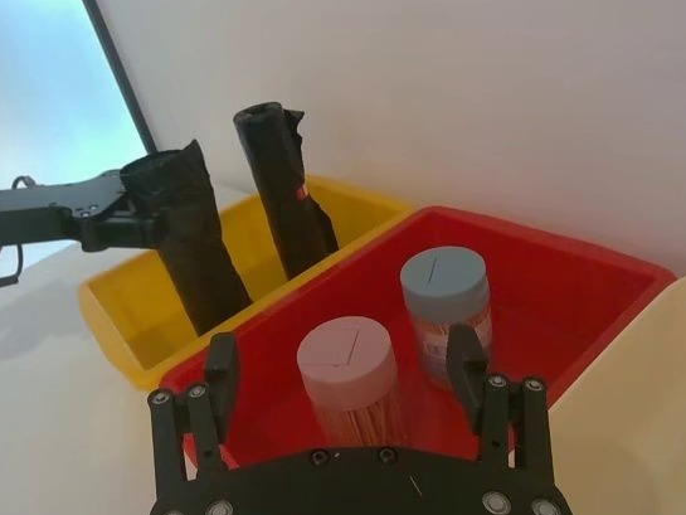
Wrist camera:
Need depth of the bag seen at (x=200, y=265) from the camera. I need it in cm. That's 35.2 cm.
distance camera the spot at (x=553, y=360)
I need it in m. I'd estimate 0.311 m.
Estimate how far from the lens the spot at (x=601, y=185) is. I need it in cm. It's about 31.2 cm away.
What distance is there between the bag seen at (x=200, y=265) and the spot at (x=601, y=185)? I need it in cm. Looks like 27.1 cm.
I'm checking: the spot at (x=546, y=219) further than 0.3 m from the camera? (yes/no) yes
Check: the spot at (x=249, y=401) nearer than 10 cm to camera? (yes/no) no
